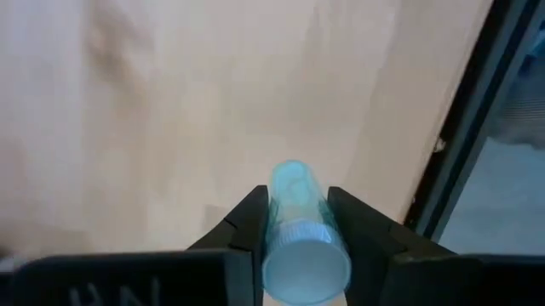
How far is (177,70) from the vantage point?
175 mm

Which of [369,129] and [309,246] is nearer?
[309,246]

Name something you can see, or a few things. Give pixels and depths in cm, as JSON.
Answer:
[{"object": "small green medicine bottle", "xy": [294, 191], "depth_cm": 10.2}, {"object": "cap", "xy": [298, 223], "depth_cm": 7.5}]

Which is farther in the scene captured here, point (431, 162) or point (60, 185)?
point (60, 185)

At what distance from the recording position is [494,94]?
0.530ft

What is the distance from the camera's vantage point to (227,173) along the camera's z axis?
193 millimetres

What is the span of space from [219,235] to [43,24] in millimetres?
198

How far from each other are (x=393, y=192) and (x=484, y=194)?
5.9 centimetres

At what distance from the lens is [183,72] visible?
6.88 inches

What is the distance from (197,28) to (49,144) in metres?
0.139

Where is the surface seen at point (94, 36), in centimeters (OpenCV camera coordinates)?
(-11.4, -7.6, 17.2)

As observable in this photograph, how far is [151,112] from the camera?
184mm

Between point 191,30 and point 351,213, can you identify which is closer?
point 351,213

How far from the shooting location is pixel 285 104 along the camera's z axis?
0.176 metres

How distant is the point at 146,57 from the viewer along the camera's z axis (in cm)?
17.4

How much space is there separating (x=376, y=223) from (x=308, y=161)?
4.52 inches

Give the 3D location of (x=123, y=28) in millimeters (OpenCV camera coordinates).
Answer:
(-94, -79, 170)

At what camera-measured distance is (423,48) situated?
16.0 cm
